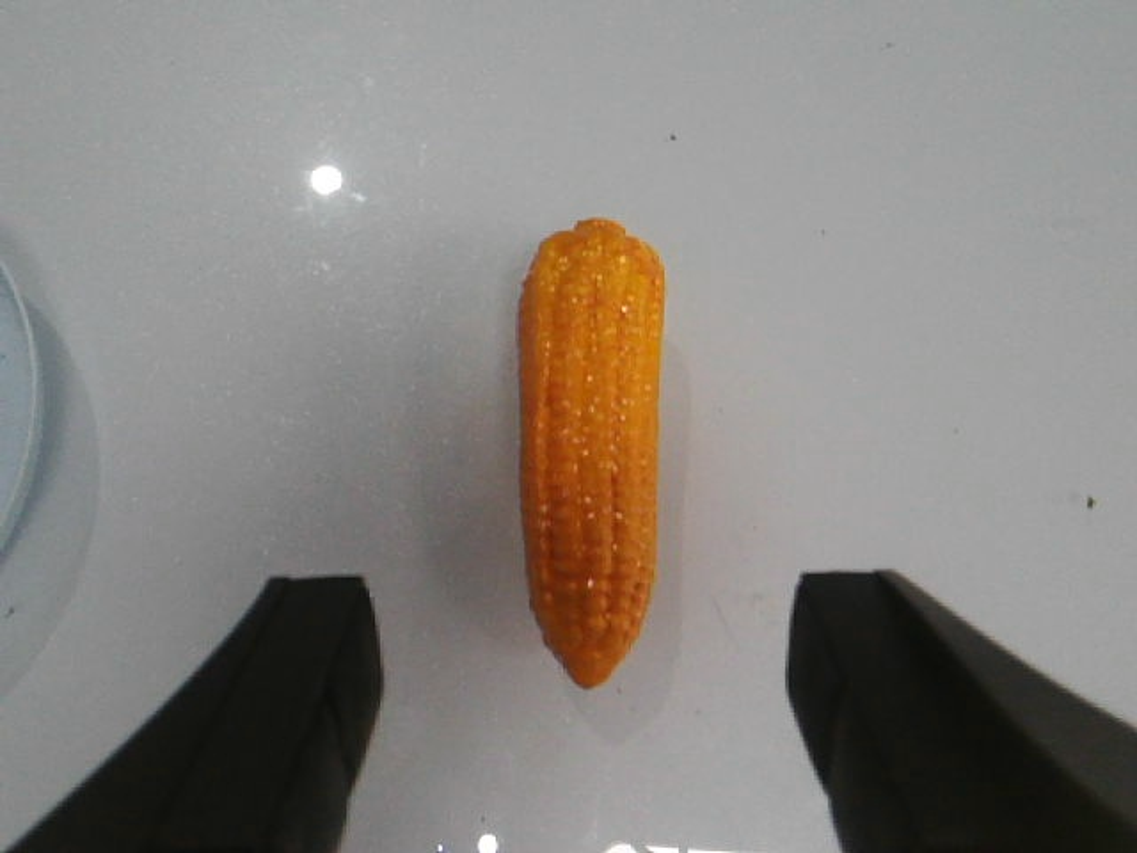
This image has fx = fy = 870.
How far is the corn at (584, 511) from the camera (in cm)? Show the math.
Actual size ~ 13.9 cm
Edges: (579, 684), (594, 219)
Size in the image = sqrt((594 - 579)**2 + (684 - 219)**2) = 465 px
Distance = focal length * actual size / size in the image = 870 * 13.9 / 465 = 26.0 cm
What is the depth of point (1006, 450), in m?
0.294
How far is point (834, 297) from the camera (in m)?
0.308
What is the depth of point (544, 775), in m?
0.263
